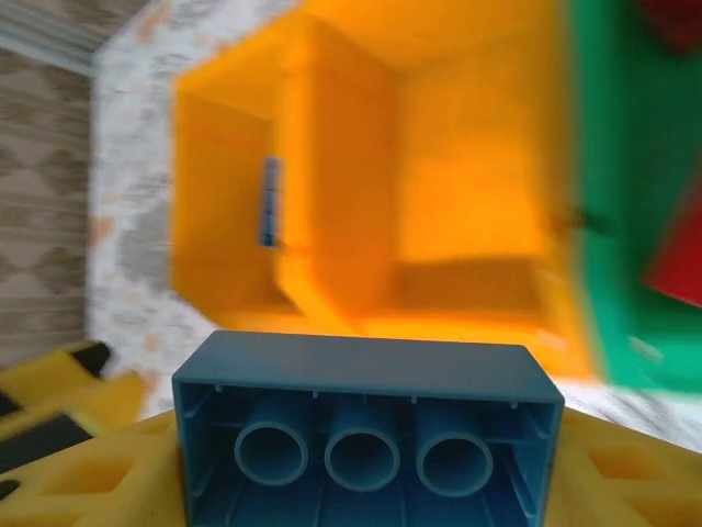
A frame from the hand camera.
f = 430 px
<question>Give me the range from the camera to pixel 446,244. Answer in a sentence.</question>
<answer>In camera coordinates, pixel 446,244 has a depth of 23.6cm.</answer>
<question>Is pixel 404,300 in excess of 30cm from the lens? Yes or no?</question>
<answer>No</answer>
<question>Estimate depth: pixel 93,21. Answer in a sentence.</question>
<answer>From the viewpoint of this photo, pixel 93,21 is 56.0cm away.</answer>
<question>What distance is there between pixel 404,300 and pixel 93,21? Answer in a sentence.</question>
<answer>Pixel 404,300 and pixel 93,21 are 59.4cm apart.</answer>
